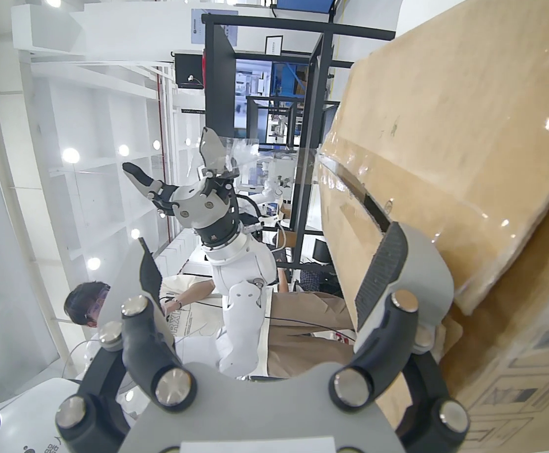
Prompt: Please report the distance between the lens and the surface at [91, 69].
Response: Around 350.0cm.

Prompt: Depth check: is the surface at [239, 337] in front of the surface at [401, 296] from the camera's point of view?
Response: No.

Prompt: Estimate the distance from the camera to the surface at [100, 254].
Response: About 419.3cm from the camera.

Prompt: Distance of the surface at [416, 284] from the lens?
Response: Depth: 7.7cm.

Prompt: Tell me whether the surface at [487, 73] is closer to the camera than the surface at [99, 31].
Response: Yes.

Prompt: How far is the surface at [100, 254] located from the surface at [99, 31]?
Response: That's roughly 344.9cm.

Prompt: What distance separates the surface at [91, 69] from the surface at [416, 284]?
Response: Just about 516.9cm.

